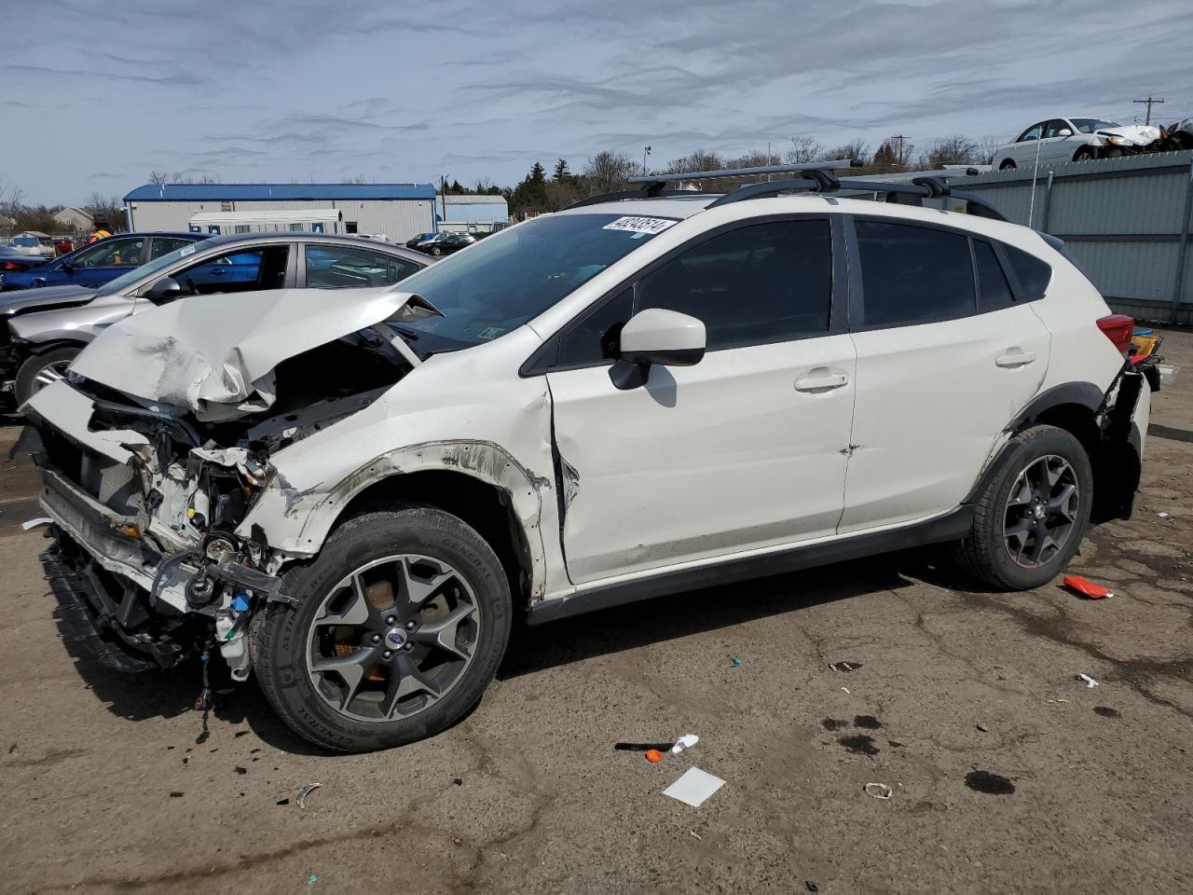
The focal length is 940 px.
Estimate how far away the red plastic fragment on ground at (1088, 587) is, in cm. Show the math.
Endpoints: (1063, 577), (1112, 597)
Real span ≈ 27.2 cm
Span in the image = √((1112 - 1063)² + (597 - 577)²) = 53 px
Depth = focal length × real span / span in the image = 940 × 27.2 / 53 = 482.4 cm
